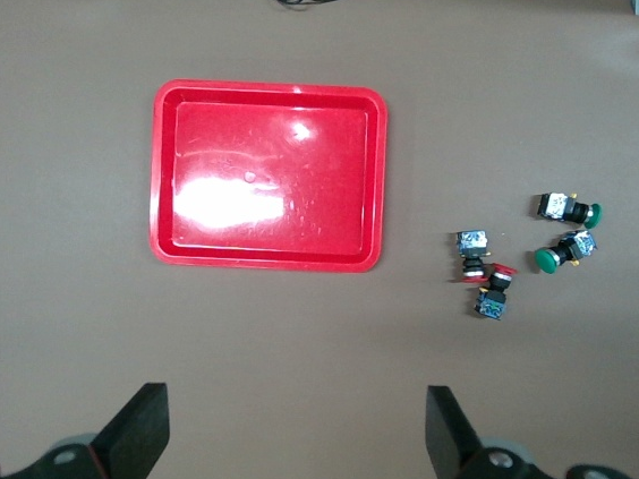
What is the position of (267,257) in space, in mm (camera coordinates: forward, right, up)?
(650, -76, -27)

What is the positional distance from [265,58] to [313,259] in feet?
1.01

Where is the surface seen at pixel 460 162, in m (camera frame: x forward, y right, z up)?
(0.657, 0.212, 0.116)

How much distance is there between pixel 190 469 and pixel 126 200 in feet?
1.38

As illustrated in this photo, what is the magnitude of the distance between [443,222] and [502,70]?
0.24 meters

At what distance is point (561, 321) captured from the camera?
0.66 metres

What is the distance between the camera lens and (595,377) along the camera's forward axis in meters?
0.66

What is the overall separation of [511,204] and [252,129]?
0.41m

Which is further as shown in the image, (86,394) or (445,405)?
(86,394)

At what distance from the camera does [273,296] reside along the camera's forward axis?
26.06 inches

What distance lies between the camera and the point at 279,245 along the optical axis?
659 mm

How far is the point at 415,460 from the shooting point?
0.67 m

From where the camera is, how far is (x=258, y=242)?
66.0 centimetres

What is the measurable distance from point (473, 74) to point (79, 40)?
588 mm

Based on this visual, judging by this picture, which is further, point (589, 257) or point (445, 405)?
point (589, 257)

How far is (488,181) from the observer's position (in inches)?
25.88

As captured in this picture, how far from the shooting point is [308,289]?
66.2 cm

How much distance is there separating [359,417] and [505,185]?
1.367 feet

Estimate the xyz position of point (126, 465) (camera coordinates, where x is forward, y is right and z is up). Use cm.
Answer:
(12.1, -5.4, -6.3)

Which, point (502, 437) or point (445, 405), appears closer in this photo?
point (445, 405)

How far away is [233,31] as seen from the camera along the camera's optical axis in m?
0.66
